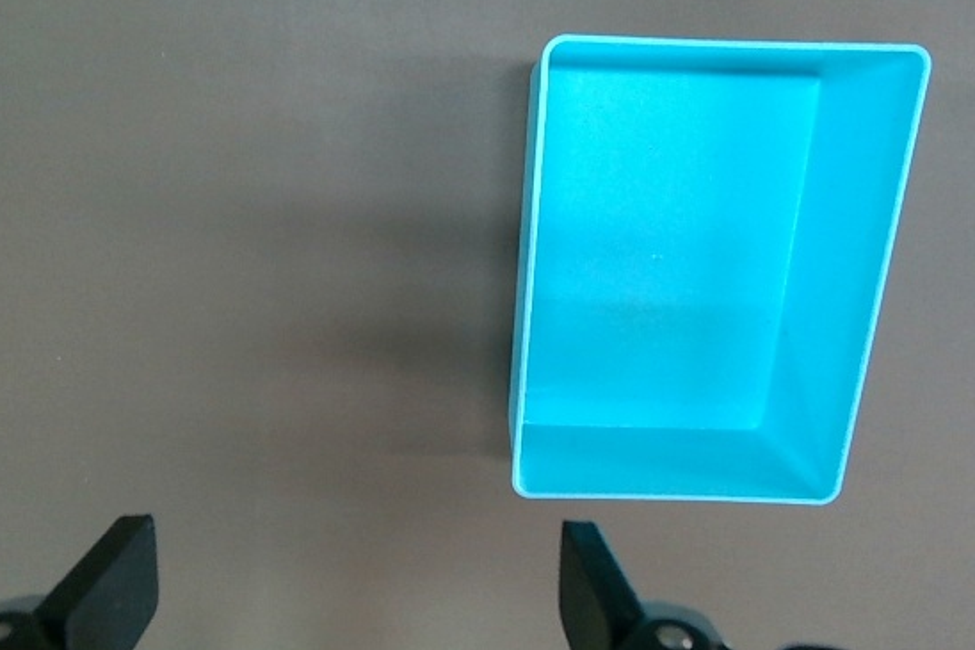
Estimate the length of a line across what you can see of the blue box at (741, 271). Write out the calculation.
True size ≈ 24.0 cm
Edges: (519, 257), (883, 281)
Apparent size = sqrt((883 - 519)^2 + (281 - 257)^2) = 365 px
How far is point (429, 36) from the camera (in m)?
0.522
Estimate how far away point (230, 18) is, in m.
0.521
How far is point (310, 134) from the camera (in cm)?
54.1
